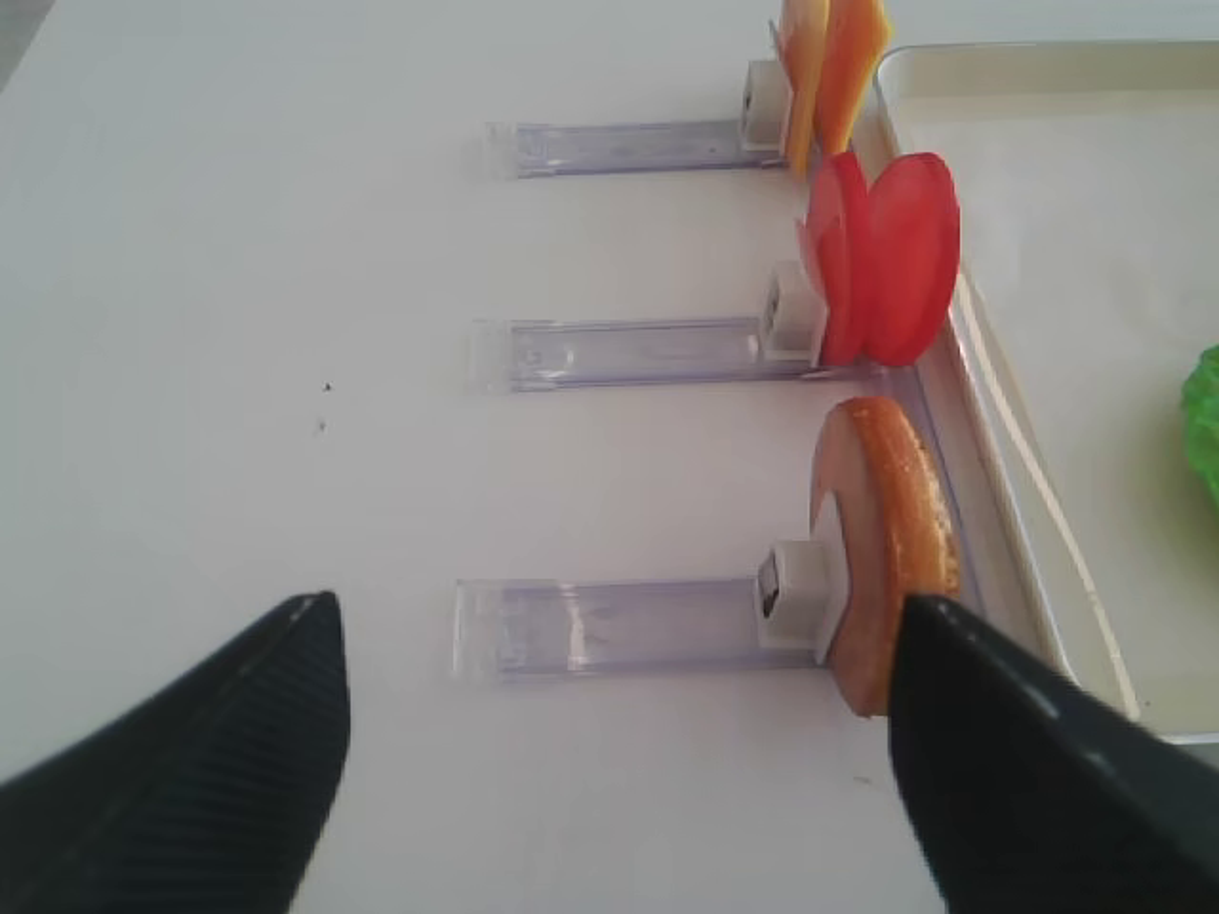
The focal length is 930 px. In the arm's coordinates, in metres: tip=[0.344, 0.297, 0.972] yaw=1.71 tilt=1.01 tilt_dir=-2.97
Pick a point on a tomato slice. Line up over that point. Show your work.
Tomato slice: pixel (911, 200)
Going straight down, the gripper lands at: (648, 901)
Offset right in the image: about 0.107 m
Offset up in the image: about 0.220 m
Image right, in the arm's axes = (cos(yaw), sin(yaw)) = (cos(1.71), sin(1.71)) = (-0.139, 0.990)
Image up, in the arm's axes = (-sin(yaw), cos(yaw)) = (-0.990, -0.139)
Move = offset right * image right + offset up * image up = 0.107 * (-0.139, 0.990) + 0.220 * (-0.990, -0.139) = (-0.233, 0.075) m
New position = tip + move = (0.344, 0.297) + (-0.233, 0.075) = (0.111, 0.372) m
Length of the move = sqrt((-0.233)^2 + 0.075^2) = 0.245 m
Lined up already (within 0.02 m)? 0.245 >= 0.02, so no
